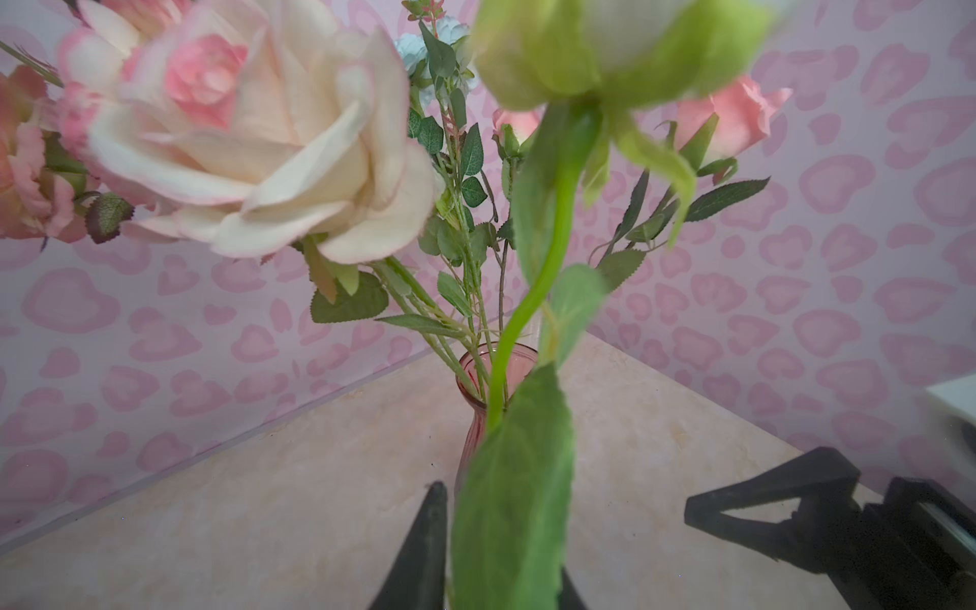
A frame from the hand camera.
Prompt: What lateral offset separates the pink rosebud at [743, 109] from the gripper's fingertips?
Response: 6.2 inches right

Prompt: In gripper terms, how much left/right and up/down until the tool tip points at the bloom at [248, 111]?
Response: 2.1 inches left, then 3.5 inches up

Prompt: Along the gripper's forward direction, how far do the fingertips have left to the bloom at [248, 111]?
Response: about 1.0 inches

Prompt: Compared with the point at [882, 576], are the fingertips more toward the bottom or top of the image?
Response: top

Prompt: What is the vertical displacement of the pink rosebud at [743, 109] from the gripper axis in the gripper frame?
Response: 3.7 inches up

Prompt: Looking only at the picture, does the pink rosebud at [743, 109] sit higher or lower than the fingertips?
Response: higher

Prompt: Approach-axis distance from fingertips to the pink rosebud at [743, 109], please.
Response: about 6.6 inches

